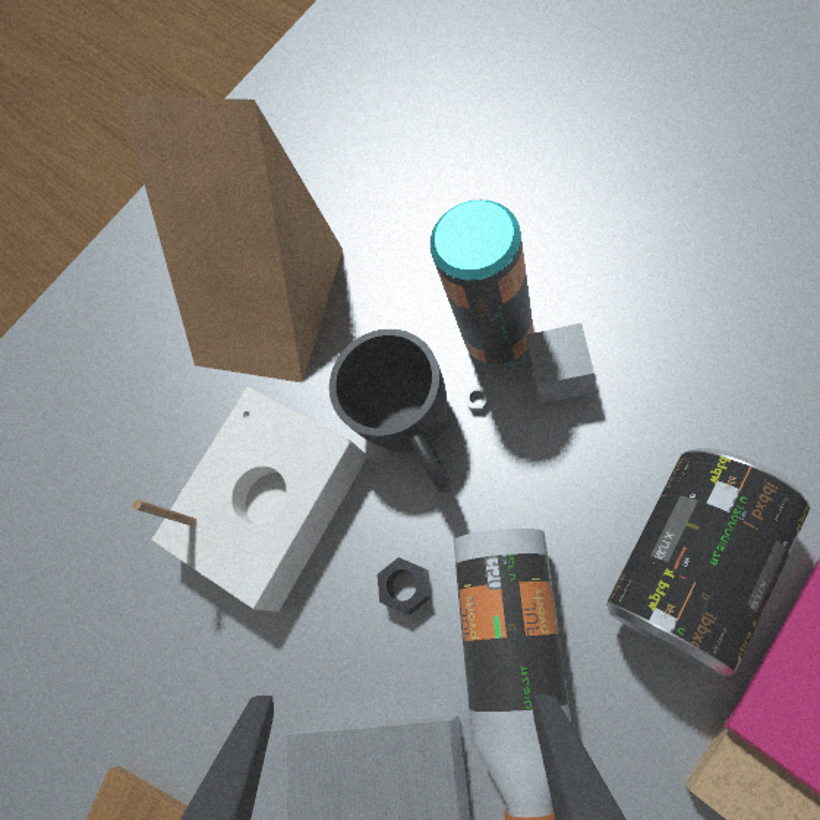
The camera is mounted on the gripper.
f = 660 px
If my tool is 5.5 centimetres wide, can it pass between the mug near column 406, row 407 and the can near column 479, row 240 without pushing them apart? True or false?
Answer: false
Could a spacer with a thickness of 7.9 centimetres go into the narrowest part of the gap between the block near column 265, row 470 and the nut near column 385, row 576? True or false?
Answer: false
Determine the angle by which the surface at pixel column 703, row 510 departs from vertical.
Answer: approx. 67 deg
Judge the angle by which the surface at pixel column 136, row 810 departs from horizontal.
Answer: approx. 0 deg
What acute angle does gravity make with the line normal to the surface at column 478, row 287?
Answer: approx. 90 deg
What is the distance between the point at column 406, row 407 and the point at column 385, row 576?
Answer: approx. 12.2 centimetres
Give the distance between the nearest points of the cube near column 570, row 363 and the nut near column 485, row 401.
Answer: approx. 3.4 centimetres
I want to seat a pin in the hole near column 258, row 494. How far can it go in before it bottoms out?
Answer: approx. 2.1 centimetres
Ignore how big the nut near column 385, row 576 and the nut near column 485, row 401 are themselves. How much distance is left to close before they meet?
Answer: approx. 11.7 centimetres
